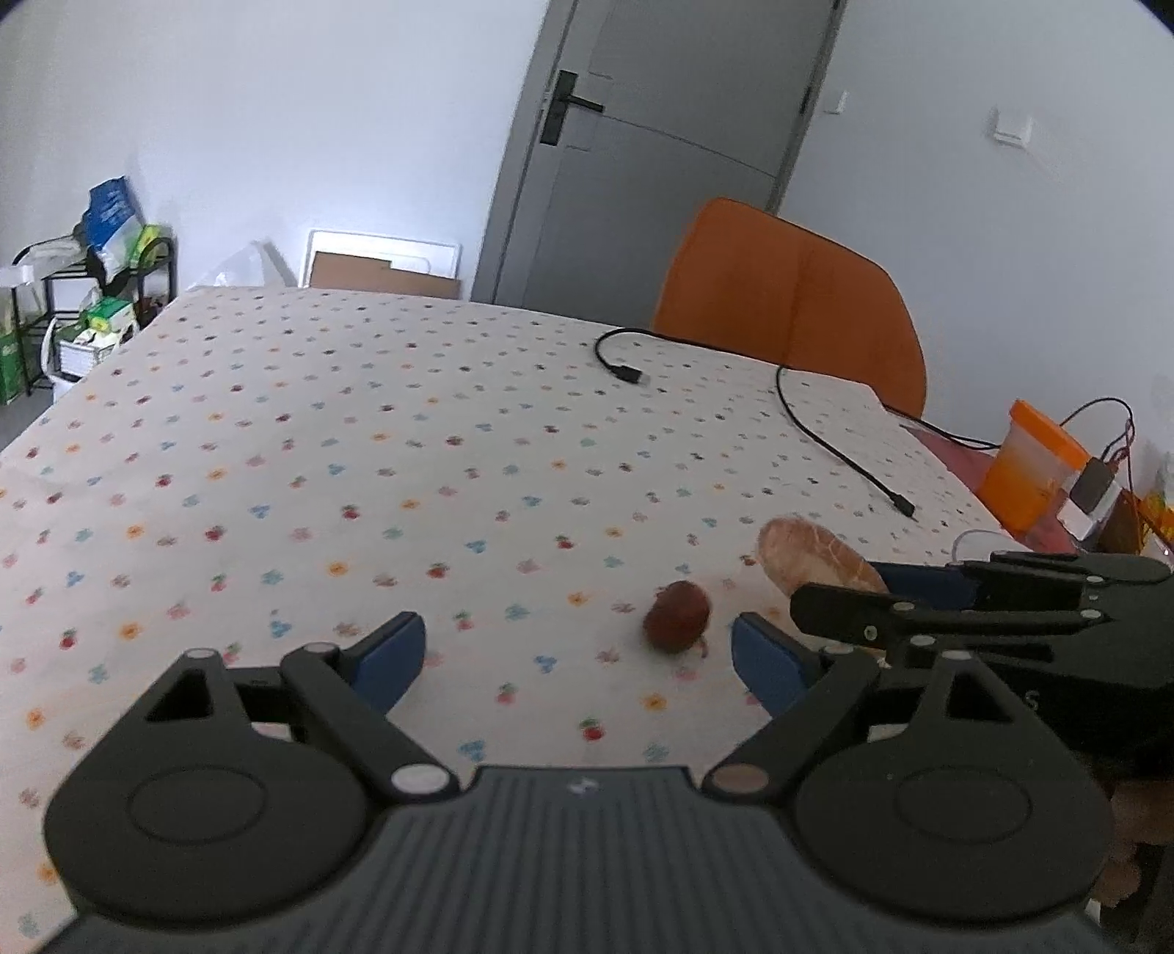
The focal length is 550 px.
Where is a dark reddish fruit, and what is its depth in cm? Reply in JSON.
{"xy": [674, 624], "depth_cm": 18.8}
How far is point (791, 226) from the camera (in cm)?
72.4
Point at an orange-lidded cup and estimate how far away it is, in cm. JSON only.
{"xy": [1041, 459], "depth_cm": 39.3}
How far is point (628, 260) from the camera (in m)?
1.632
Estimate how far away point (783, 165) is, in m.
1.501
